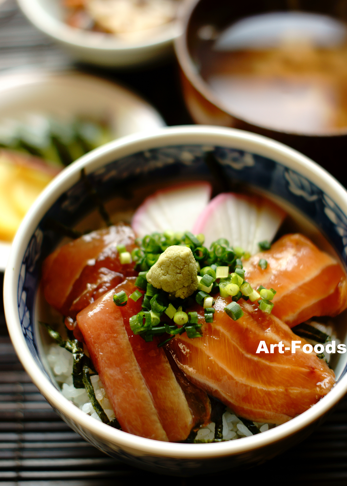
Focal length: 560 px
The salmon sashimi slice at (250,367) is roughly 4 centimetres across.
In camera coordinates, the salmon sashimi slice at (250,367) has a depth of 21 centimetres.
